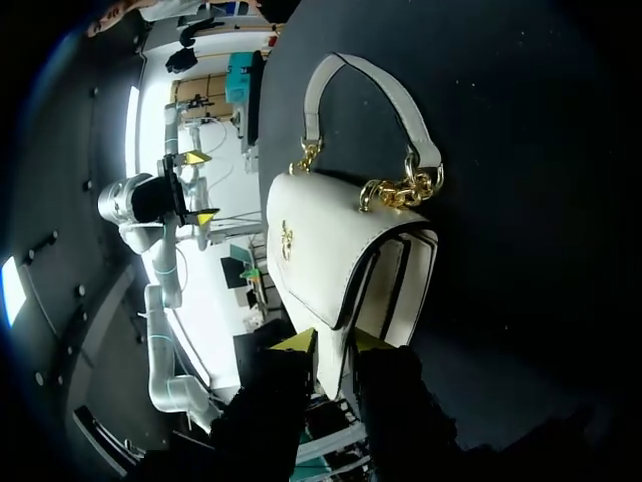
Relative to the camera, is the bag at (331, 252) farther off than the spot at pixel (346, 126)?
No

the depth at the spot at pixel (372, 149) in inches?
The image puts the spot at pixel (372, 149) at a depth of 5.4 inches.

How far away from the viewer does the spot at pixel (243, 234) sit in inches?
The spot at pixel (243, 234) is at a depth of 71.3 inches.

Tell me which of the spot at pixel (321, 218) and the spot at pixel (250, 169) is more distant from the lens.
Between the spot at pixel (250, 169) and the spot at pixel (321, 218), the one that lies farther from the camera is the spot at pixel (250, 169).

If you stretched a string from the spot at pixel (321, 218) straight to the spot at pixel (250, 169), how long would it be in inches?
Between the spot at pixel (321, 218) and the spot at pixel (250, 169), the distance is 113.1 inches.

What depth does the camera see the spot at pixel (279, 161) at in inches?
By my estimate, the spot at pixel (279, 161) is 15.4 inches from the camera.

